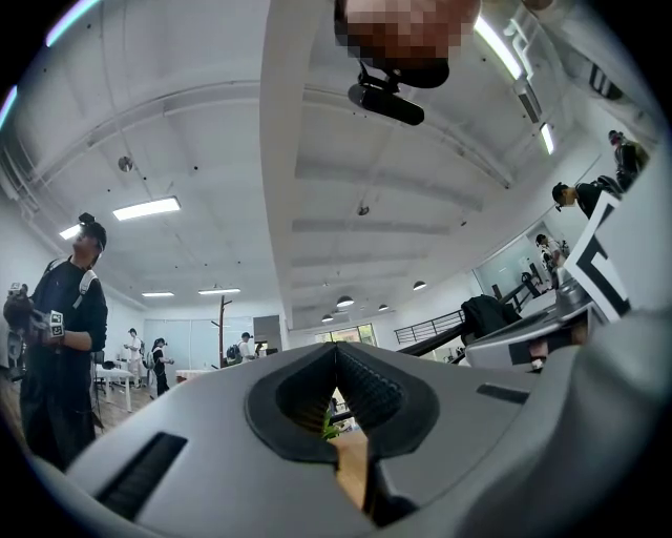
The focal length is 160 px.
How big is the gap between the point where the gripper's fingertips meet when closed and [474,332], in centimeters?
145.4

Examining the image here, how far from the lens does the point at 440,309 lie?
248.48 inches

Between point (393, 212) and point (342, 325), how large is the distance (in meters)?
6.38

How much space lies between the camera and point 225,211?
270.4 centimetres

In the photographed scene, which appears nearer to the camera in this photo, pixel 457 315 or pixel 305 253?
pixel 305 253

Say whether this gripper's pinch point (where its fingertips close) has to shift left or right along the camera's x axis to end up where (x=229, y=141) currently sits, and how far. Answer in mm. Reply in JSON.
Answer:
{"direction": "left", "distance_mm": 1526}

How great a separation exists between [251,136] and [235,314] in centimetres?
546.6

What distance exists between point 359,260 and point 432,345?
175.55 inches

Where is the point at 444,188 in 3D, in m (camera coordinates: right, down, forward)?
(2.674, -1.931, 3.250)

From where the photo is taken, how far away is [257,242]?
3.75 meters

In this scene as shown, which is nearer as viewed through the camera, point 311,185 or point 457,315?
point 311,185

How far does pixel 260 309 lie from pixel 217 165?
4878 millimetres

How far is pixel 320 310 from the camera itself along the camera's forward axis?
812.0cm

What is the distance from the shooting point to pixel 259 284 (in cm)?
574.4

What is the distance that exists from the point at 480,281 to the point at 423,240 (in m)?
3.51

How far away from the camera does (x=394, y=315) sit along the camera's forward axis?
8.92m

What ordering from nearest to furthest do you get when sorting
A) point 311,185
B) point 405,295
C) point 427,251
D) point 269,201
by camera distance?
1. point 269,201
2. point 311,185
3. point 427,251
4. point 405,295

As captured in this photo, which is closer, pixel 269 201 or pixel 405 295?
pixel 269 201

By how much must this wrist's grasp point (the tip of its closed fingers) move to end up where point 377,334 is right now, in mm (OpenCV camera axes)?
(2220, 3659, 7990)

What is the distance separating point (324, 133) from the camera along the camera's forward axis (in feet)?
6.30

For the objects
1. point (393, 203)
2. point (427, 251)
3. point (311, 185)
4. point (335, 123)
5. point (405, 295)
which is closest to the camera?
point (335, 123)

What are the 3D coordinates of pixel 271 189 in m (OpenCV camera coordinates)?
(-0.452, -0.535, 0.995)

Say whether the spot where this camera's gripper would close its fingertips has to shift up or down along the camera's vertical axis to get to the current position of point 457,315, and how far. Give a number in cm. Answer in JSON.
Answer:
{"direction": "down", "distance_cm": 201.6}

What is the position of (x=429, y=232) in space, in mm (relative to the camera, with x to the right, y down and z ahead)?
(3109, -1127, 4781)

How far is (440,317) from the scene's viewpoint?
6044 millimetres

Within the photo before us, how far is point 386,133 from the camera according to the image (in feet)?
6.62

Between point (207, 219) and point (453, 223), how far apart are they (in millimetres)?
7057
